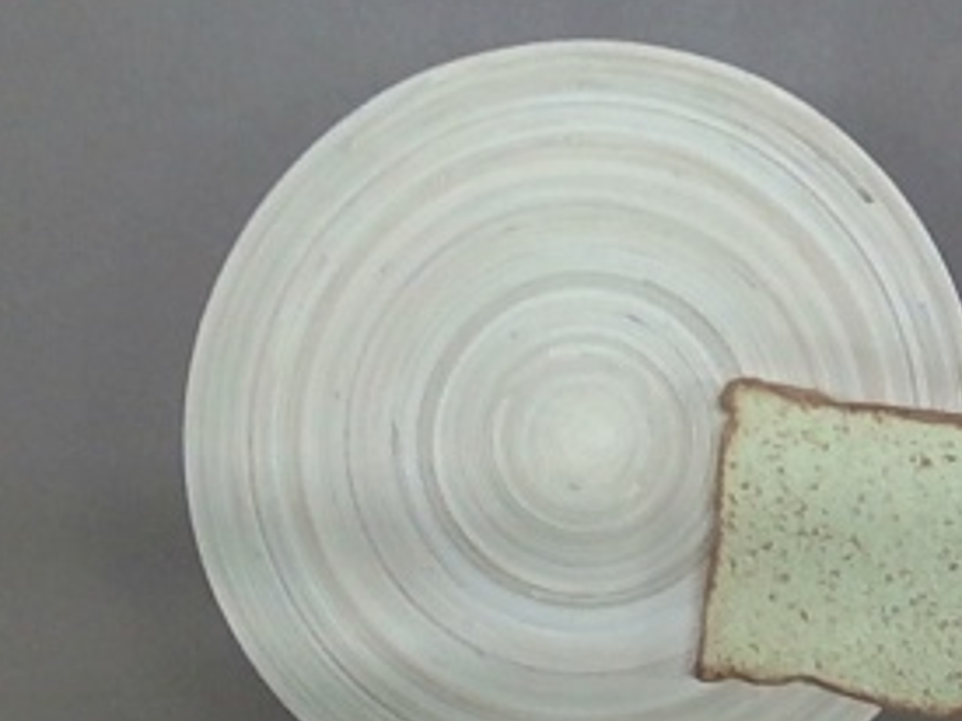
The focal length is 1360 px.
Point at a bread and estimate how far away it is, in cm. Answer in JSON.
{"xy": [907, 561], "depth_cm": 49.4}
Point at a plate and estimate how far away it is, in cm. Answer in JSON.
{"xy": [487, 316], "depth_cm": 52.7}
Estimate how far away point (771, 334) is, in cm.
52.3
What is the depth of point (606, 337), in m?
0.529
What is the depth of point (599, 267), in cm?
52.3
